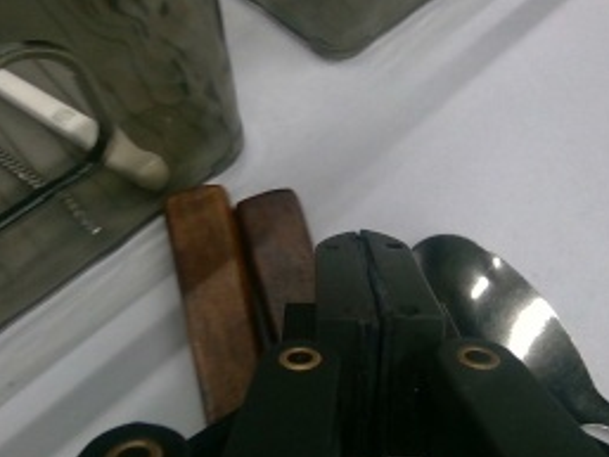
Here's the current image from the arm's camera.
What distance is there between the spot at pixel (517,34) and the spot at pixel (316,178)? I need it in inches. A rough figure will do.
Answer:
3 inches.
Depth estimate for the spot at pixel (316,178), please. I need it in inches. A rough figure will do.
Answer:
6 inches.
Estimate the distance between the camera and the spoon @ (496,301). I need it in inches. A rough figure will do.
Answer:
4 inches.
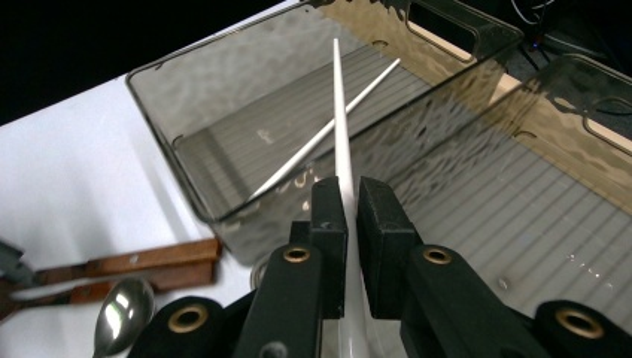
What distance is there between the spot at pixel (327,41) and the spot at pixel (285,257)? I need it in inches. A rough figure will do.
Answer:
12 inches.
Depth estimate for the spot at pixel (285,257), please. I need it in inches. A rough figure will do.
Answer:
3 inches.
Estimate the distance between the camera and the spot at pixel (374,231). I need it in inches. A rough figure will do.
Answer:
3 inches.
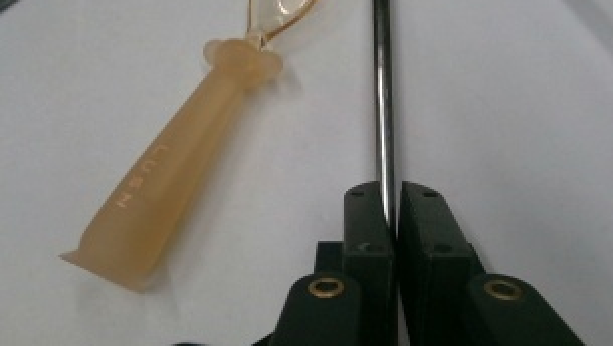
What distance is there between the spot at pixel (230,143) and the spot at pixel (587,69)? I need it in inches. A rough figure will do.
Answer:
4 inches.
Depth estimate for the amber plastic spoon @ (181,163), please. I need it in inches. A rough figure will do.
Answer:
5 inches.
Estimate the distance between the camera and the thin metal rod @ (380,73). I need it in inches. A rough figure will do.
Answer:
5 inches.
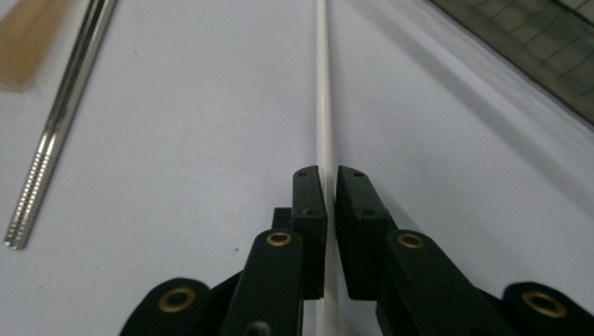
What distance is there between the spot at pixel (154,88) and the spot at pixel (252,216)? I need it in inches. A rough figure will do.
Answer:
3 inches.
Depth estimate for the thin white chopstick @ (322,90), please. I need it in inches. A rough figure will do.
Answer:
5 inches.
Estimate the distance between the camera and the spot at pixel (149,226). I need it in inches. A rough figure will do.
Answer:
5 inches.
